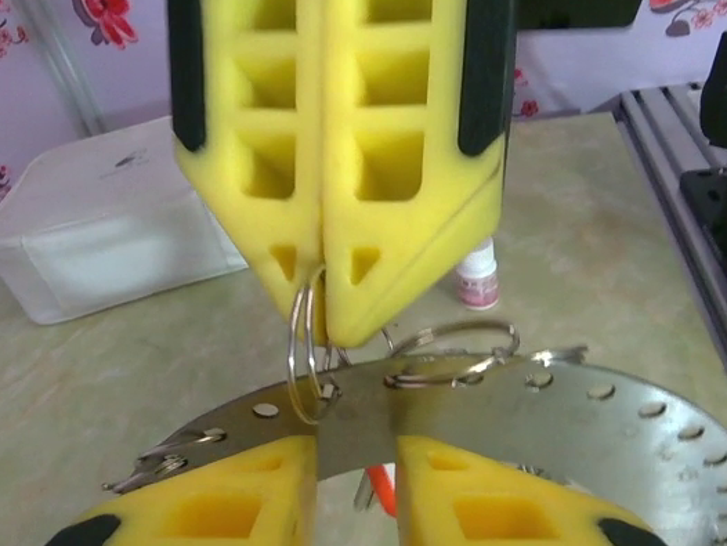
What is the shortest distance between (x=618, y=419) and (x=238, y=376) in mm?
326

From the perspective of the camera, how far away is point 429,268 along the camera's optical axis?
8.1 cm

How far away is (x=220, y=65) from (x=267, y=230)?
26mm

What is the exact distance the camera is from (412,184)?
0.281ft

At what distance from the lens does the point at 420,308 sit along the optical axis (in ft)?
1.333

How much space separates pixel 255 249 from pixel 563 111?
0.669 meters

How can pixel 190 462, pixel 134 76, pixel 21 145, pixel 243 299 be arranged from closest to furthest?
pixel 190 462 < pixel 243 299 < pixel 21 145 < pixel 134 76

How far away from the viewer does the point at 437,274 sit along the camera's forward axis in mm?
85

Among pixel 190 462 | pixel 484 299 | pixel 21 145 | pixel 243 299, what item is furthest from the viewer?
pixel 21 145

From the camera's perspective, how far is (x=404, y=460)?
0.082m

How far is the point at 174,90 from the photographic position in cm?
8.2

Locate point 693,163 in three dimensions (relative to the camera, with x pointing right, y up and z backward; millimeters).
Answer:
(294, 97, -486)

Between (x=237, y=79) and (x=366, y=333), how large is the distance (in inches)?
1.71

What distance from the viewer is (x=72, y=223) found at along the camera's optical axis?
17.57 inches

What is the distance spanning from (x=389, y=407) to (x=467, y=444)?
1.8cm

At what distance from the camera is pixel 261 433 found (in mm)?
98

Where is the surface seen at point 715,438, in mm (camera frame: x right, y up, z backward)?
(63, -30, -100)

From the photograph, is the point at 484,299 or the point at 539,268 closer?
the point at 484,299

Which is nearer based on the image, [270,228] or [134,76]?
[270,228]

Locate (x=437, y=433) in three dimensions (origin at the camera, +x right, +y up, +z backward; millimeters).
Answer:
(13, -29, -99)

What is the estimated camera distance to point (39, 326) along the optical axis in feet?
1.617

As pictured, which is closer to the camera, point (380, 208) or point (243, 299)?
point (380, 208)

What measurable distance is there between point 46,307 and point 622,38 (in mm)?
661
